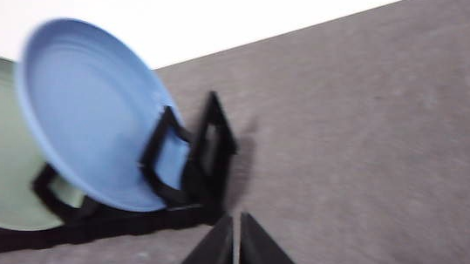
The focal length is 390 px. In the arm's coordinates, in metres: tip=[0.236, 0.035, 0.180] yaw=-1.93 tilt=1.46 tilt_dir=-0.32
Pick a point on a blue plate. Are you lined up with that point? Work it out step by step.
Blue plate: pixel (92, 112)
Where the gripper would land, going straight down: below the image
Error right in the image ~ -0.155 m
Error up in the image ~ 0.251 m
Image right, in the arm's axes = (cos(yaw), sin(yaw)) = (cos(-1.93), sin(-1.93)) = (-0.352, -0.936)
Image up, in the arm's axes = (-sin(yaw), cos(yaw)) = (0.936, -0.352)
Move = error right * image right + error up * image up = -0.155 * (-0.352, -0.936) + 0.251 * (0.936, -0.352) = (0.289, 0.057) m
Goal = tip + move = (0.236, 0.035) + (0.289, 0.057) = (0.525, 0.092) m
Length of the move = sqrt(0.289**2 + 0.057**2) = 0.295 m
Lined up (within 0.02 m)? 0.295 >= 0.02, so no
